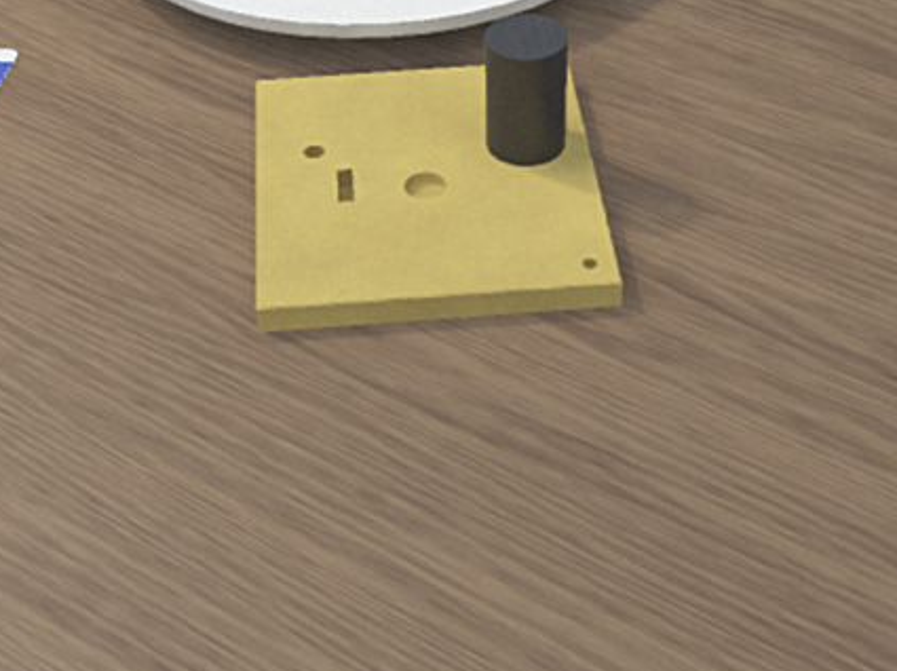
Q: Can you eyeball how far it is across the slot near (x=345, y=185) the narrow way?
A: 0.5 centimeters
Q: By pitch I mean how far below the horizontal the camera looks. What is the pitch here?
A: 43°
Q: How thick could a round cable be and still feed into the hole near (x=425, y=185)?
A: 1.3 centimeters
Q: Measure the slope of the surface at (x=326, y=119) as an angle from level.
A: 0°
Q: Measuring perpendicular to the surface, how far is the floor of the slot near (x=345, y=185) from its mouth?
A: 0.7 centimeters
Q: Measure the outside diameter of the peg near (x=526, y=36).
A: 2.5 centimeters
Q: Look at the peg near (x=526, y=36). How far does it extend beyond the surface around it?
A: 3.9 centimeters
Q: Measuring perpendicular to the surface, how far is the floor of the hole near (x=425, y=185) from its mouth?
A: 0.4 centimeters
